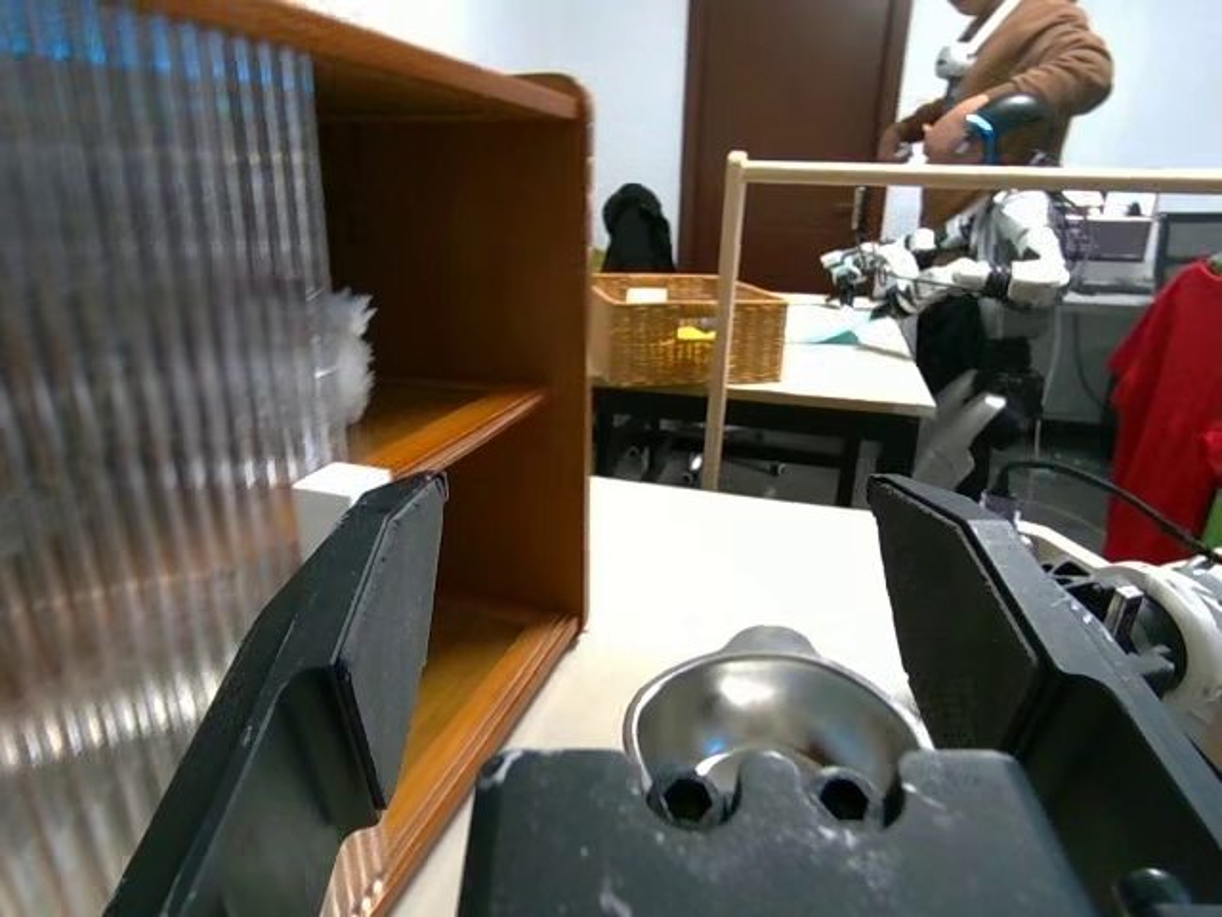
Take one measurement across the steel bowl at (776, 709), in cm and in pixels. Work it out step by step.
Actual size ≈ 13.1 cm
Opposite edges: (629, 709), (904, 709)
Size in pixels = 904 - 629 = 275 px
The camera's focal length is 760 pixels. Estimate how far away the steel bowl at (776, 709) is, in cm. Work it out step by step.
Distance = focal length · actual size / size in pixels = 760 · 13.1 / 275 = 36.2 cm
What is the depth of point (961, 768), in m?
0.062
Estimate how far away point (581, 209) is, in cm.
40.6
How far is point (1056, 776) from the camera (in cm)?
7.2
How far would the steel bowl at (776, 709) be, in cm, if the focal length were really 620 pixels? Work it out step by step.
Distance = focal length · actual size / size in pixels = 620 · 13.1 / 275 = 29.5 cm
